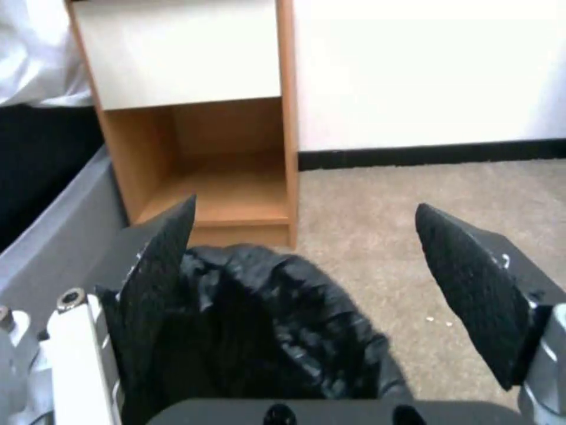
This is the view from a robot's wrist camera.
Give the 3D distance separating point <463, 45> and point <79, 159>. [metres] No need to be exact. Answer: approximately 0.97 metres
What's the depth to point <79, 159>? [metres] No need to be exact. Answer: approximately 0.62 metres
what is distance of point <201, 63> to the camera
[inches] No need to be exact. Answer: approximately 21 inches
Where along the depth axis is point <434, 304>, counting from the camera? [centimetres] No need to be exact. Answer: approximately 55 centimetres
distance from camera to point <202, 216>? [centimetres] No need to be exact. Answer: approximately 69 centimetres
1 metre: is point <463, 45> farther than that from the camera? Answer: no
